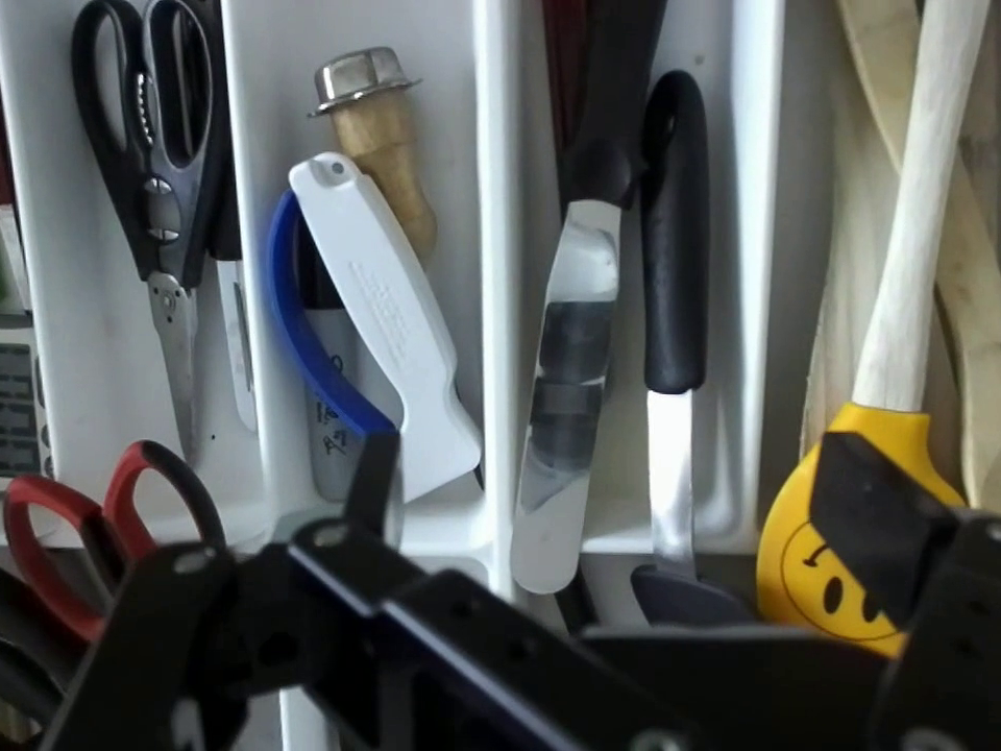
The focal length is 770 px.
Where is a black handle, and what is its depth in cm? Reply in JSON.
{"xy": [675, 186], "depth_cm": 28.7}
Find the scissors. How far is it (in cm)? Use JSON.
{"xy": [108, 525], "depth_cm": 30.9}
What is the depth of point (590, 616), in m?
0.340
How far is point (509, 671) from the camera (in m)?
0.081
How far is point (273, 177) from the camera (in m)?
0.301
